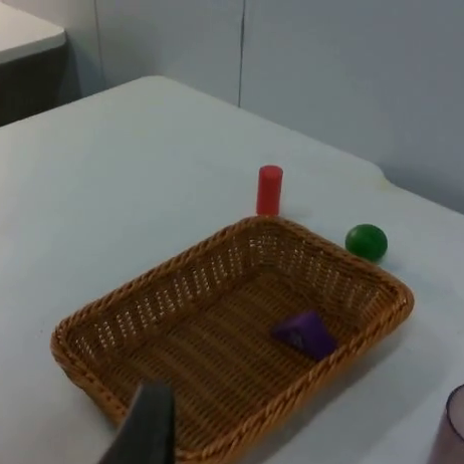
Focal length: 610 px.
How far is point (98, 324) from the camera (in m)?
0.563
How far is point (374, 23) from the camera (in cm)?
79.0
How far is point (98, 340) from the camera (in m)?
0.567
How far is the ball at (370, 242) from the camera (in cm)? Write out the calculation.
Physical span: about 4.5 cm
Edge pixels: (347, 233), (386, 249)
Span in pixels = sqrt((386 - 347)^2 + (249 - 233)^2) = 42 px
Depth = focal length * physical span / span in pixels = 610 * 4.5 / 42 = 65.4 cm
